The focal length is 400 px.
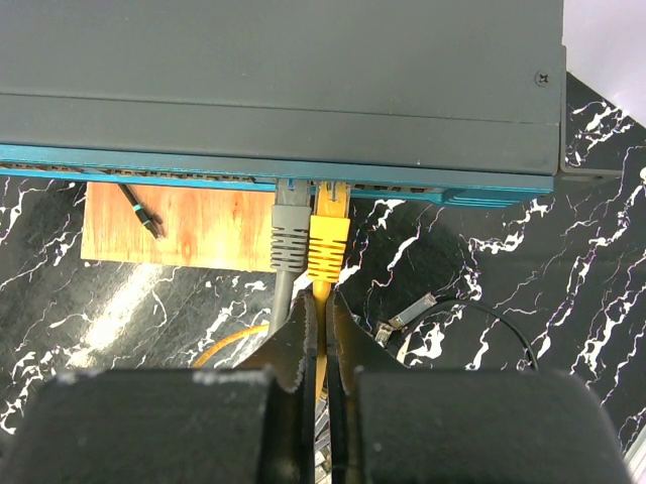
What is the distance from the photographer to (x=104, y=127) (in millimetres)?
123

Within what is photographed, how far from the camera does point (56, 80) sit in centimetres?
12.3

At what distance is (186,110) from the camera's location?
123 millimetres

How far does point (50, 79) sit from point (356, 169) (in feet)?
0.330

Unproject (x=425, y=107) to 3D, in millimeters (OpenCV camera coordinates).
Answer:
(31, -43, 123)

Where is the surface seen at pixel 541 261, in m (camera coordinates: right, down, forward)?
(0.248, 0.018, 0.453)

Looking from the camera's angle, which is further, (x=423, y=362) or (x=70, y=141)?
(x=423, y=362)

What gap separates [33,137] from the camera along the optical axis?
0.123 meters

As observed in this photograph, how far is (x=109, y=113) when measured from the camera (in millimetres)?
123

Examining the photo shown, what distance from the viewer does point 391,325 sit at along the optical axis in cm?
44.1

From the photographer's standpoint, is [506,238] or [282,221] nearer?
[282,221]

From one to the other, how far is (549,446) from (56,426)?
0.126 ft

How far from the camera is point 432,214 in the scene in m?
0.450

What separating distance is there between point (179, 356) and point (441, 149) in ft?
1.318

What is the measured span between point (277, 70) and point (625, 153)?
50.2cm

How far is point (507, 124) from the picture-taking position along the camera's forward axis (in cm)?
12.2

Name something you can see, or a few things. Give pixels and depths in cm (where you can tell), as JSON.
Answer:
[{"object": "grey plug", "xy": [290, 237], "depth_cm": 13.1}, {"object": "boxy yellow plug", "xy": [328, 240], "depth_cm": 13.0}, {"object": "yellow cable", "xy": [321, 294]}, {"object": "marbled black counter", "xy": [565, 252], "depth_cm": 45.5}]

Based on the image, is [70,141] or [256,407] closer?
[256,407]
